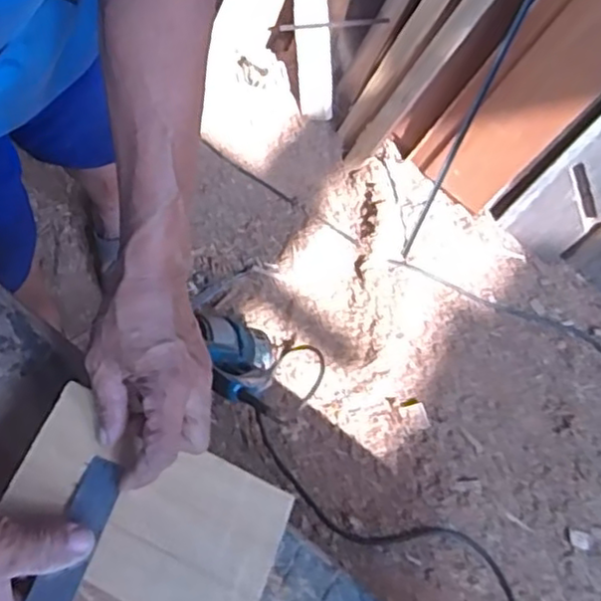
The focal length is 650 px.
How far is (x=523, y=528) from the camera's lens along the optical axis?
128.5cm

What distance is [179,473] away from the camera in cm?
46.8

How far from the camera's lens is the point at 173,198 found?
42.8 centimetres

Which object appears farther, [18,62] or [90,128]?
[90,128]

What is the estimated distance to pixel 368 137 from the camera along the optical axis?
1425 millimetres

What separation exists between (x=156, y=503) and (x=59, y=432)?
0.279 feet

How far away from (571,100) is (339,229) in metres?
0.480

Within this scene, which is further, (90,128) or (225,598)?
(90,128)

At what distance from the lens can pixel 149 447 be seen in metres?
0.430

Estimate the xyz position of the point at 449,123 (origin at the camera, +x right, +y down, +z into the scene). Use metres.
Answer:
(0.287, -0.366, 1.337)

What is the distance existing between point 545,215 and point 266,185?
1.836 ft

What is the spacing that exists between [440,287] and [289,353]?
34.4 centimetres

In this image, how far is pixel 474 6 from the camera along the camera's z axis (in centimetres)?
118.6

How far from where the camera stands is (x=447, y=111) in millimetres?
1326

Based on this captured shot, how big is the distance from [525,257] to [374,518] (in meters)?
0.622

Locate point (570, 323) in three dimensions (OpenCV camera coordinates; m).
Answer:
(0.514, 0.024, 1.450)

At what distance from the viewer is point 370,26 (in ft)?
4.432

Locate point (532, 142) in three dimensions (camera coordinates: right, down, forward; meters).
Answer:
(0.420, -0.309, 1.285)

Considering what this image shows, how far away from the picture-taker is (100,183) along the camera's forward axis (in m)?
1.040

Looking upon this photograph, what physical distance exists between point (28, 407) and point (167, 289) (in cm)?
17.5
